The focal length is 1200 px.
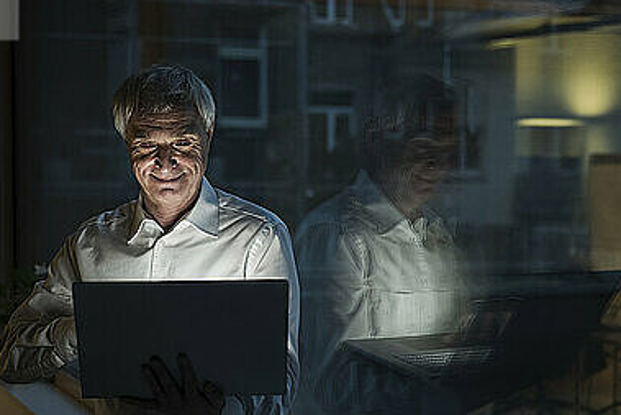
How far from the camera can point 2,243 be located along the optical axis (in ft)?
15.6

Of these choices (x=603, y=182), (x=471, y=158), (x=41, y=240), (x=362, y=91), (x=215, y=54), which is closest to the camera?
(x=603, y=182)

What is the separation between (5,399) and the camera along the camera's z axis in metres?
3.83

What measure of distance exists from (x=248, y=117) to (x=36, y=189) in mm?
2159

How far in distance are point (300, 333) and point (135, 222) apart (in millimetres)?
387

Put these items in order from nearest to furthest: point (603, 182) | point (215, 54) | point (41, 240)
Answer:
point (603, 182), point (215, 54), point (41, 240)

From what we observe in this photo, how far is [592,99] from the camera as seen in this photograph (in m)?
1.41

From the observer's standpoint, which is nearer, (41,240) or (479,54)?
(479,54)

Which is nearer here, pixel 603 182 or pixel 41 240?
pixel 603 182

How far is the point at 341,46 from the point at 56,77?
95.1 inches

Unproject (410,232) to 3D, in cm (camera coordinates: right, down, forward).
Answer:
(15, 4, 181)

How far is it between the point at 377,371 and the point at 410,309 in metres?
0.18

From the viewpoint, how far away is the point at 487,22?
63.9 inches

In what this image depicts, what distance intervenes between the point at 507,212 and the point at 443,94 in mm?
223

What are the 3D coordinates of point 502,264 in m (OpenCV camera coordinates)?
(0.25, 0.08, 1.61)

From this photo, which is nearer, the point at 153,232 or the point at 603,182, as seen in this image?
the point at 603,182

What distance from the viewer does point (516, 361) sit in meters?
1.56

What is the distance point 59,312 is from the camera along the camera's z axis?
85.8 inches

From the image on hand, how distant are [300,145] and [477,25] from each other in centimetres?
66

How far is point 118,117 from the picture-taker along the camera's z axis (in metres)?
2.09

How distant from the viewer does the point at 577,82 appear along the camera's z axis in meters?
1.42

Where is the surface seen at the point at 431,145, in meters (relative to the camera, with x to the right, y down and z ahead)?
(0.17, -0.09, 1.74)

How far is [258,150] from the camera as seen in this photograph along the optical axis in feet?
8.15
